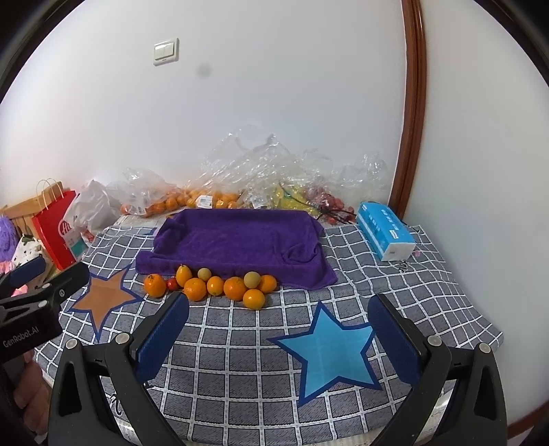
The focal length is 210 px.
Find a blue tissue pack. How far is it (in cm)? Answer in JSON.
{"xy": [389, 239], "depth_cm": 39.7}
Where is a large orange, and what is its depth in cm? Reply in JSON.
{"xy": [153, 284], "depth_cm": 31.8}
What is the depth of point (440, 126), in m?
0.429
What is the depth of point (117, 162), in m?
0.574
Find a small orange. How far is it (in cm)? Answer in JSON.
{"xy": [235, 288], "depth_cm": 33.3}
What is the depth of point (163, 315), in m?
0.081
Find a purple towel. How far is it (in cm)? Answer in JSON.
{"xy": [231, 242], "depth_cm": 47.0}
